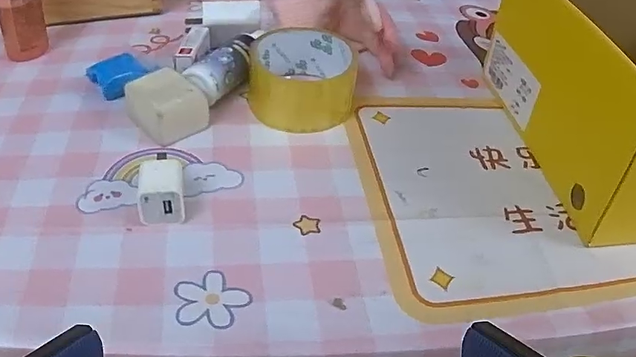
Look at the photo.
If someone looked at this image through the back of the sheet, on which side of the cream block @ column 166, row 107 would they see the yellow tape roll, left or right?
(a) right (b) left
(b)
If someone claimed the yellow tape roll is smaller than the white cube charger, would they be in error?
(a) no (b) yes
(b)
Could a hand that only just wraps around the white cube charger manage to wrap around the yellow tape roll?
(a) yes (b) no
(b)
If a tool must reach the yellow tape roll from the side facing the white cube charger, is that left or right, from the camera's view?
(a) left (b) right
(a)
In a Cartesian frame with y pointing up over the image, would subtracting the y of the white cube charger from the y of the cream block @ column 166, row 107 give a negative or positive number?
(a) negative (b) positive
(b)
